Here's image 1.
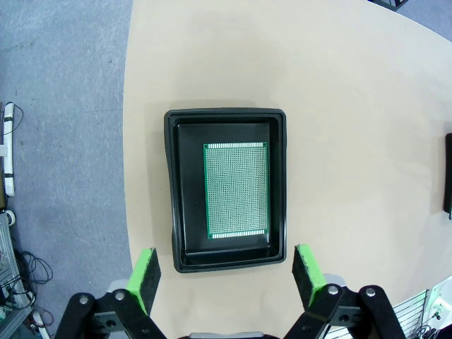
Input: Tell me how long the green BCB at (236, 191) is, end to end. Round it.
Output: Around 12 cm
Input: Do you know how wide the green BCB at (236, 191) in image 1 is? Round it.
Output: Around 8 cm
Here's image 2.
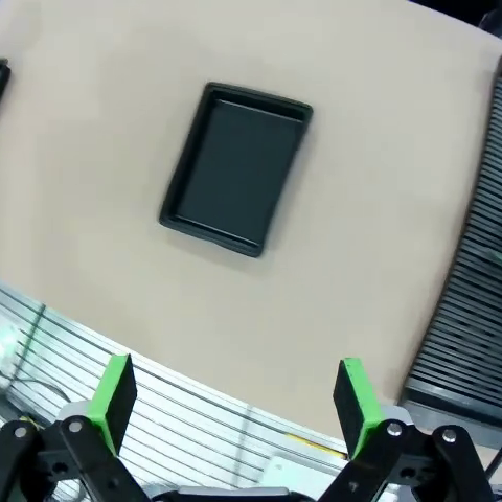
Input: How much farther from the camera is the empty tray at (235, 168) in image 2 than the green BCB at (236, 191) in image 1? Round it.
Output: 14 cm
